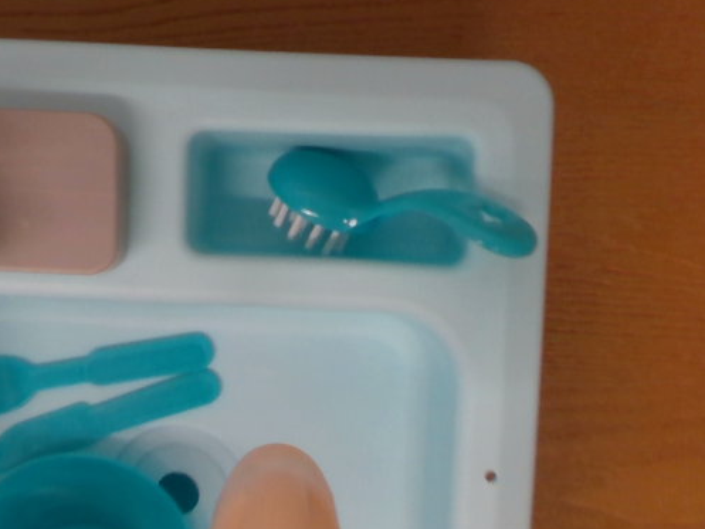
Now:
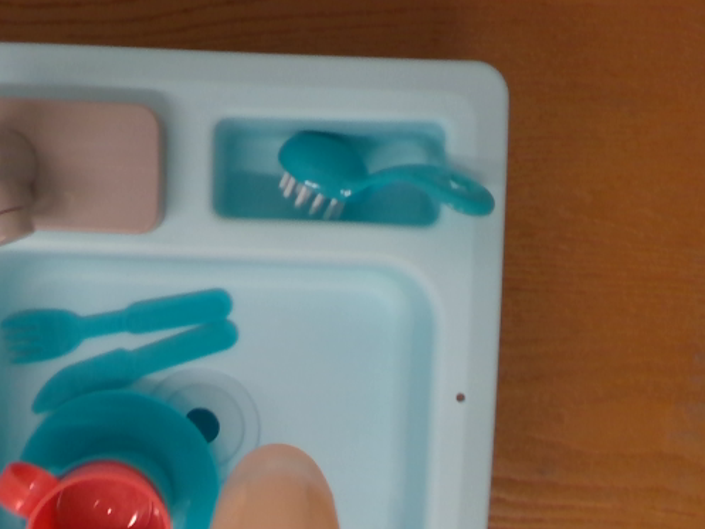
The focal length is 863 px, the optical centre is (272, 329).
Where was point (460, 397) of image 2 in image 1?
[490, 476]
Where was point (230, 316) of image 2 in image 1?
[212, 365]
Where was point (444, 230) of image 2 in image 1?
[472, 271]
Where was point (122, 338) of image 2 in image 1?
[84, 390]
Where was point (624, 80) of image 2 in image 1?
[680, 85]
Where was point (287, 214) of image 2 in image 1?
[278, 248]
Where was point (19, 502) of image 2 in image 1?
out of view
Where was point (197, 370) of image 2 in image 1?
[173, 428]
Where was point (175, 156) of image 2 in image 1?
[139, 178]
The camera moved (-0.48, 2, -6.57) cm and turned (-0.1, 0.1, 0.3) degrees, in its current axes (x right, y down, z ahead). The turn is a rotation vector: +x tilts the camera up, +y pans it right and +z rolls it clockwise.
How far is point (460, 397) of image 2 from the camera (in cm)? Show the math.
Match in image 1: (490, 476)
Lens distortion: small
Without the rotation = (490, 476) rotated by (0.1, -0.1, -0.3) degrees = (489, 473)
Shift in y = 473 - 397 = 76 px
Pixels from centre = 473 - 329 = 144 px
Depth = (focal length * move down - pixels from centre * move ahead) / shift = (863 * 2 - 144 * (-6.57)) / 76 = (1726 - (-946.08)) / 76 = 2672.08 / 76 = 35.2 cm
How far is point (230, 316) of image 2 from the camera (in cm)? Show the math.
Match in image 1: (212, 365)
Lens distortion: small
Without the rotation = (212, 365) rotated by (0.1, -0.1, -0.3) degrees = (211, 364)
Shift in y = 364 - 316 = 48 px
Pixels from centre = 364 - 329 = 35 px
Depth = (focal length * move down - pixels from centre * move ahead) / shift = (863 * 2 - 35 * (-6.57)) / 48 = (1726 - (-229.95)) / 48 = 1955.95 / 48 = 40.7 cm
